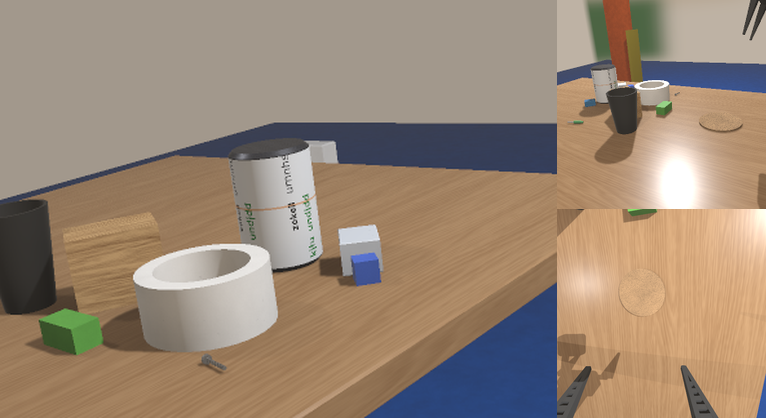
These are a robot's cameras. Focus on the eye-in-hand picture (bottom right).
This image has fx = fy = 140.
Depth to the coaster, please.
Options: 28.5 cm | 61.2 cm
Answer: 28.5 cm
